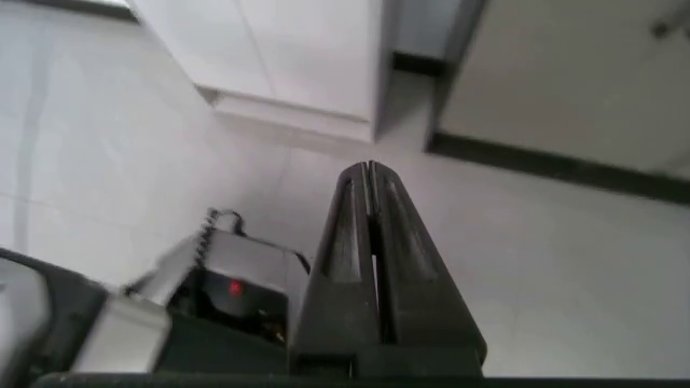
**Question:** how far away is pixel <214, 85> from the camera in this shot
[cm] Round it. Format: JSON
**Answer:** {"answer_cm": 119}

